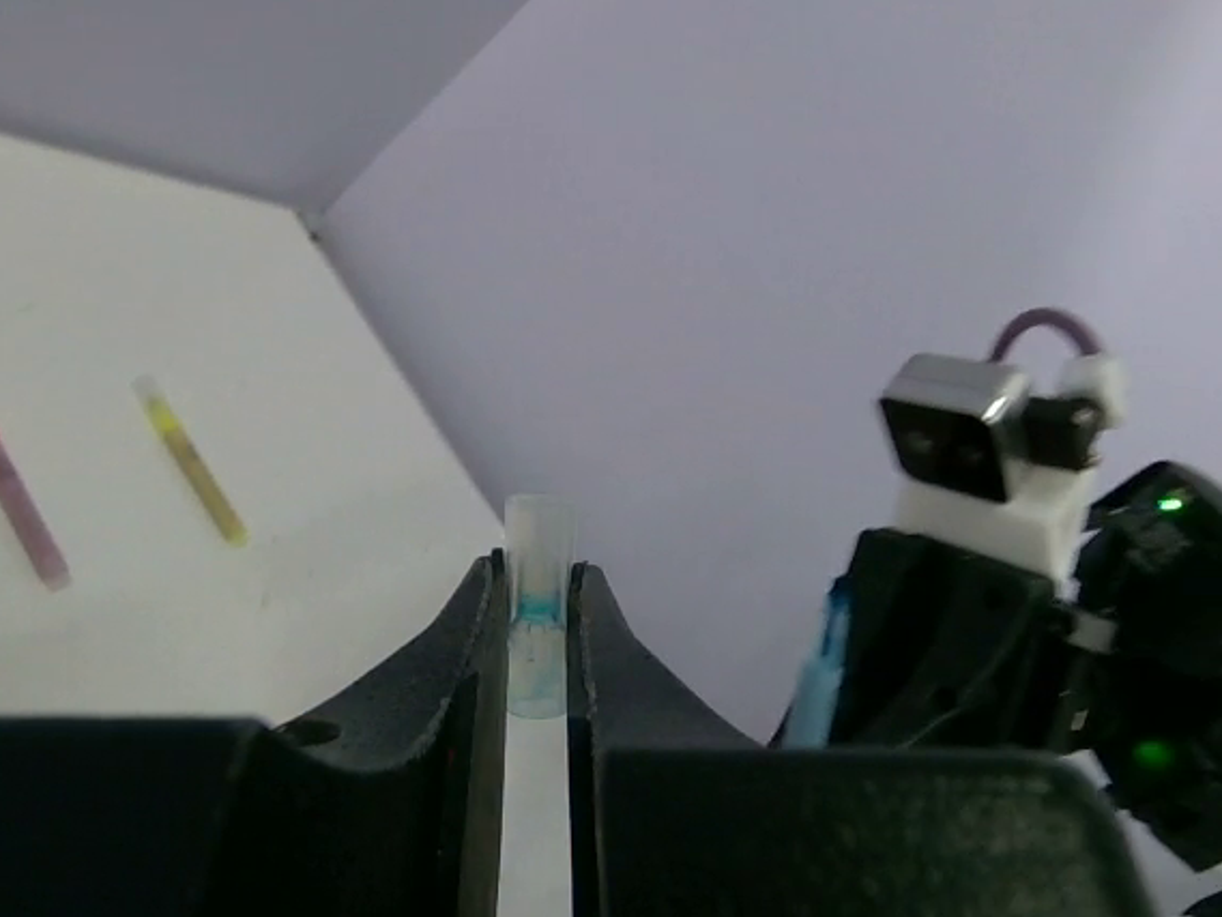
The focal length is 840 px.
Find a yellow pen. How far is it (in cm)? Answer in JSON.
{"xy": [159, 411], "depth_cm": 51.5}
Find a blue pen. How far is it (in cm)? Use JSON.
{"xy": [819, 690], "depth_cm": 25.3}
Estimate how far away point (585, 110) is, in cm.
76.4
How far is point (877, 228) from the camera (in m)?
0.692
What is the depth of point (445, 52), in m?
0.763
